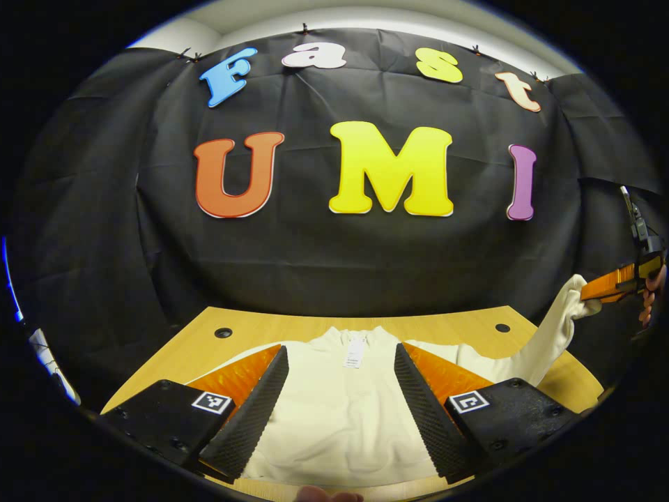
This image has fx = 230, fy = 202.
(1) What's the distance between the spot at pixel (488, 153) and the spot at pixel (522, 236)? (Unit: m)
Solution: Just about 0.326m.
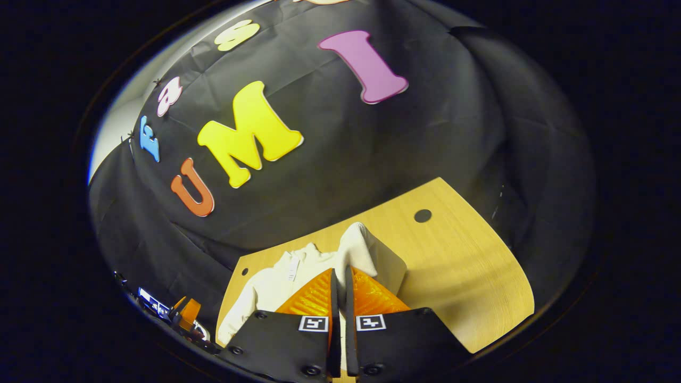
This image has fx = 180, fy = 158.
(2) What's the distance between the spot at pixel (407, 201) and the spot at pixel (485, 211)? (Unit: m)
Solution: Just about 0.497m.
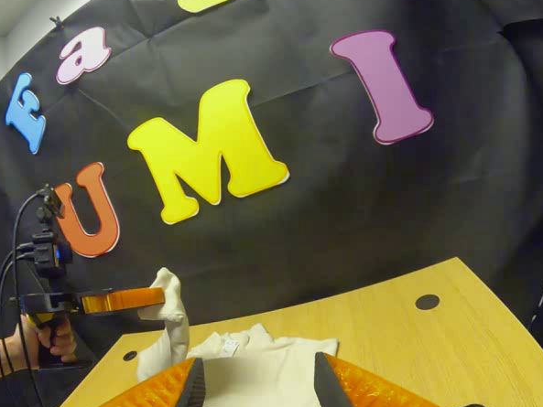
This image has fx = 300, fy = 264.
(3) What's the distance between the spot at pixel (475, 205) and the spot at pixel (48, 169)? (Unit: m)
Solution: Just about 1.281m.
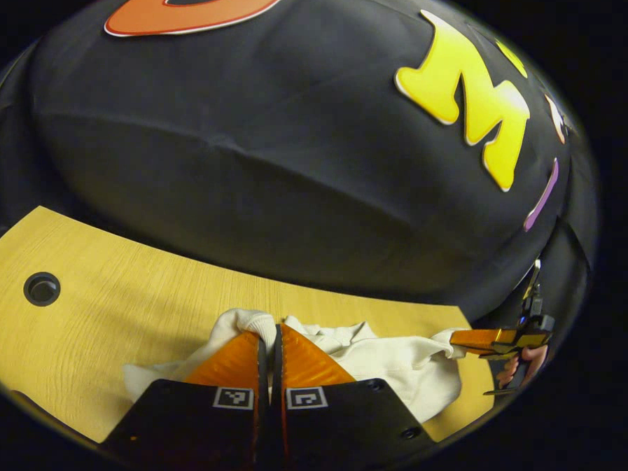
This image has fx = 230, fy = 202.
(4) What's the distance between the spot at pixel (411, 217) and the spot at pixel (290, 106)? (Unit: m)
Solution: Just about 0.238m.
